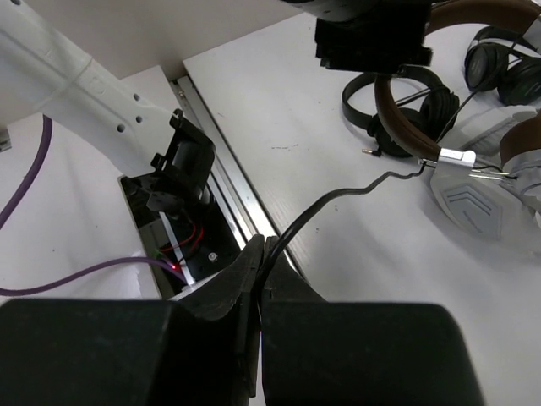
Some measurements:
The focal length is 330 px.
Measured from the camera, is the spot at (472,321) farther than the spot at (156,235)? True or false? False
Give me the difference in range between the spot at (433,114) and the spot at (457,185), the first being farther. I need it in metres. Depth difference is 0.075 meters.
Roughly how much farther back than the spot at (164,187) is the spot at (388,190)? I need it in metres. That's about 0.123 meters.
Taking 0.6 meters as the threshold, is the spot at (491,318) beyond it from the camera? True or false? False
